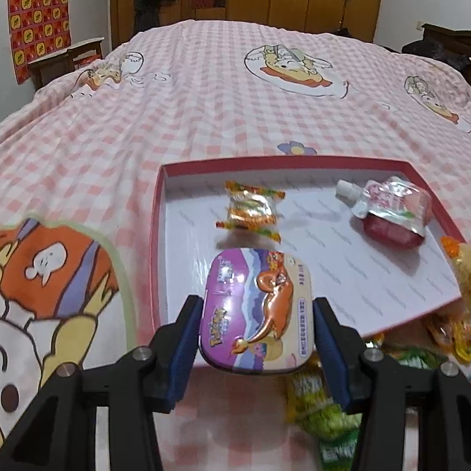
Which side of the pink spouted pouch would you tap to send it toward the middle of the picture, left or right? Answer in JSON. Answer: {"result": "right"}
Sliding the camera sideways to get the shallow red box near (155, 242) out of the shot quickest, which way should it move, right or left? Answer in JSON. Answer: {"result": "right"}
